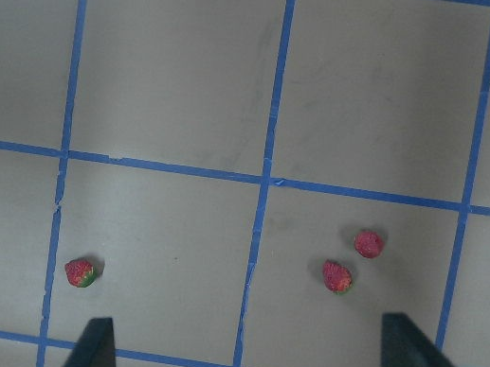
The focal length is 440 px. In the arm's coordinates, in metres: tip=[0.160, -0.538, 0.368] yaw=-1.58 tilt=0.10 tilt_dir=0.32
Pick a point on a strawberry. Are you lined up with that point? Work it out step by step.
Strawberry: at (81, 272)
Going straight down, the gripper lands at: (235, 213)
Gap right in the picture ~ -0.180 m
Gap up in the picture ~ -0.064 m
Picture right, in the arm's axes = (cos(yaw), sin(yaw)) = (cos(-1.58), sin(-1.58)) = (-0.009, -1.000)
Picture up, in the arm's axes = (-sin(yaw), cos(yaw)) = (1.000, -0.009)
Move = gap right * picture right + gap up * picture up = -0.180 * (-0.009, -1.000) + (-0.064) * (1.000, -0.009) = (-0.062, 0.181) m
Goal = tip + move = (0.160, -0.538) + (-0.062, 0.181) = (0.098, -0.357) m
Distance to move = sqrt((-0.062)**2 + 0.181**2) = 0.191 m
Lined up (within 0.02 m)? 0.191 >= 0.02, so no
